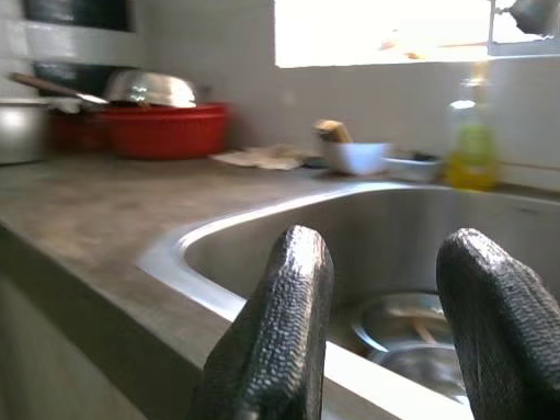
Operator: how long is the thing, the bowl seen at (350,158)
[cm] Answer in a sentence.
Robot: In real life, the bowl seen at (350,158) is about 10.3 cm long.
Operator: From this vantage point, how far off is the bowl seen at (350,158) (cm)? Answer in a sentence.
Robot: Looking through the camera, the bowl seen at (350,158) is about 73.7 cm away.
